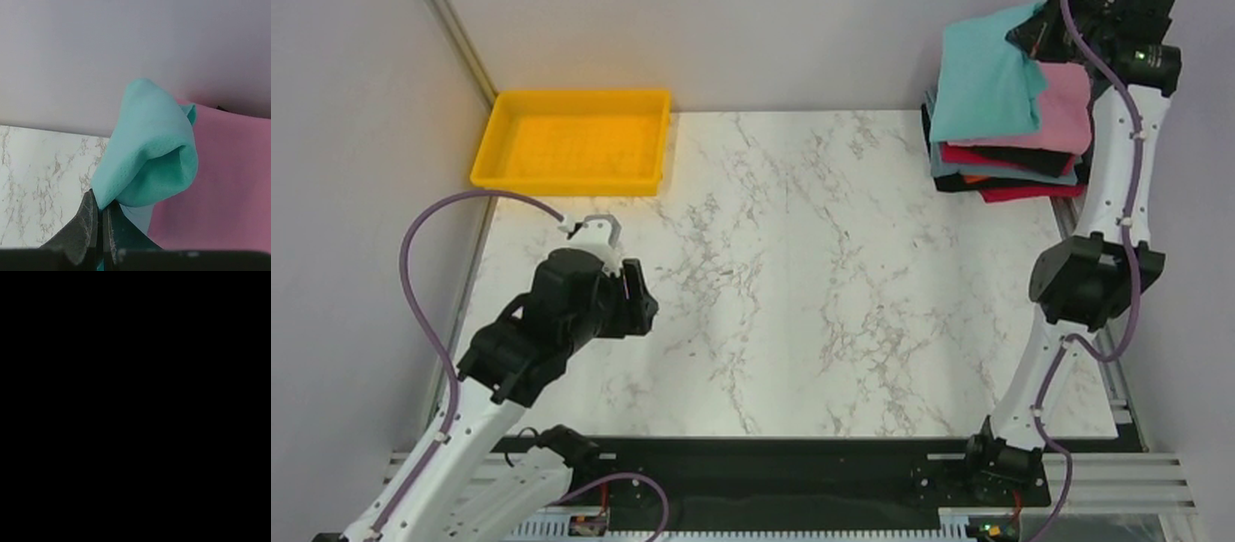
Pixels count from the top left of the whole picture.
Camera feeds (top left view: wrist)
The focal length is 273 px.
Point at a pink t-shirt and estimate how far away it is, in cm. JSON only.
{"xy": [246, 183], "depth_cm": 32.0}
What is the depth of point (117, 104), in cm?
46.4
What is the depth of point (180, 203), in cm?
33.5
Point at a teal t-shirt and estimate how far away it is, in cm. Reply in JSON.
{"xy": [152, 151], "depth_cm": 11.9}
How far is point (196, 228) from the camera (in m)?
0.33
